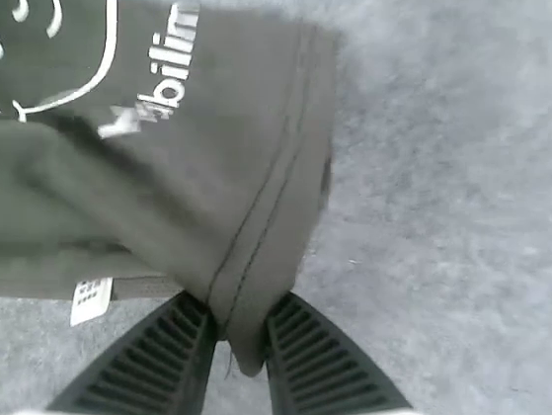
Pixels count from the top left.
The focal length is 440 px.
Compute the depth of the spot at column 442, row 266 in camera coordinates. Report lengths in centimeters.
26.7 cm.

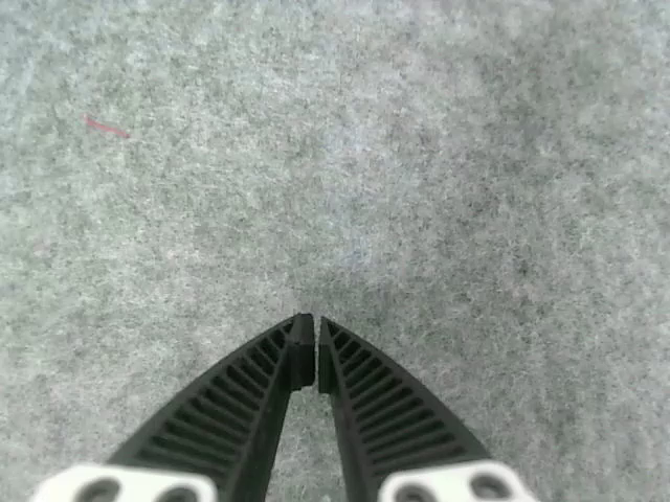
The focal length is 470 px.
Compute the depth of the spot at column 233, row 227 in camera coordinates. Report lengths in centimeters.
16.4 cm.

